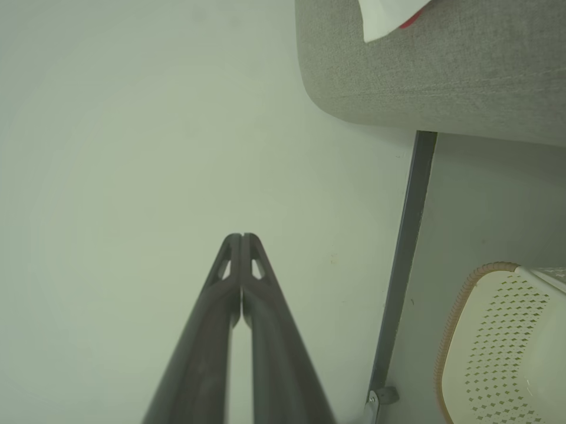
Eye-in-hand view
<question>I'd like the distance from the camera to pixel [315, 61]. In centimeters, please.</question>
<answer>37.5</answer>
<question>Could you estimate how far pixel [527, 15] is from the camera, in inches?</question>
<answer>5.4</answer>
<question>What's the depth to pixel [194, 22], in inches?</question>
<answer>18.9</answer>
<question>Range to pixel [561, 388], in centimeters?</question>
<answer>43.6</answer>
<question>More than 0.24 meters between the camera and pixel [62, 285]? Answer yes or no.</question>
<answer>yes</answer>
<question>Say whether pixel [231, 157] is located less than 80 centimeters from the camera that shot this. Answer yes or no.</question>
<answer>yes</answer>
